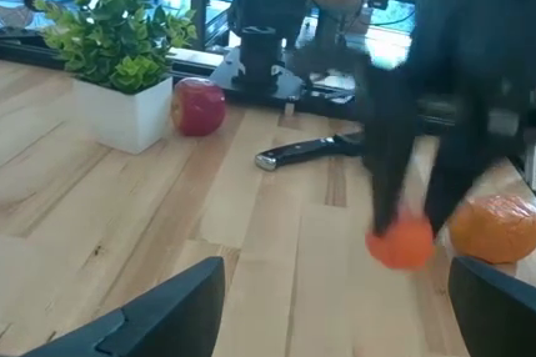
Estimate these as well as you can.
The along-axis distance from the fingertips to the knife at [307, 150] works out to 35 cm.
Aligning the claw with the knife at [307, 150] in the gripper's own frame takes 1 cm to the left and 4 cm down.
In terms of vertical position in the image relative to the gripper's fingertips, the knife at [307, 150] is further up.
